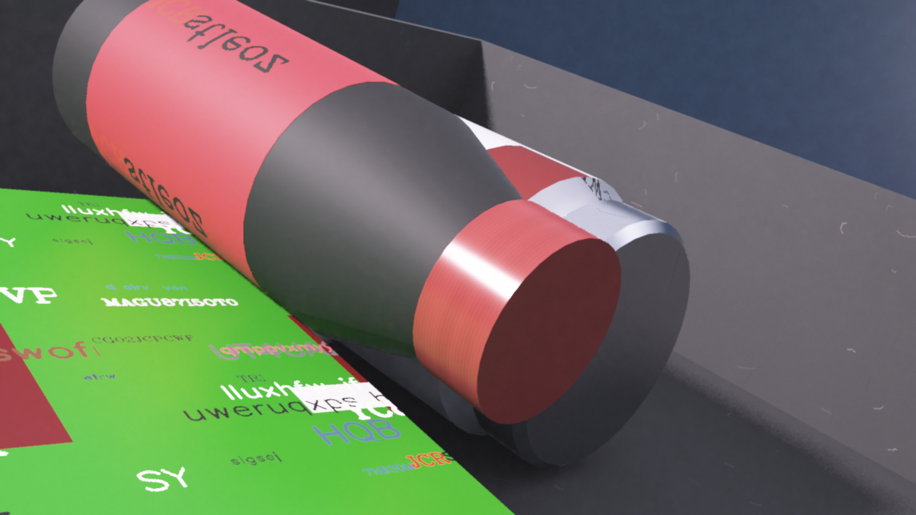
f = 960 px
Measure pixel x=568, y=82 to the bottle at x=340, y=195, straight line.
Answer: approx 216 millimeters
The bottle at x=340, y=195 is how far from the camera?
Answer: About 138 millimeters from the camera.
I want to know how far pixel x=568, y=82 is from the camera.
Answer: Around 339 millimeters.
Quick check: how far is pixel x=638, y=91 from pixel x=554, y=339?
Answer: About 3826 millimeters apart.
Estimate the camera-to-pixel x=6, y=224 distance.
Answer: About 158 millimeters.
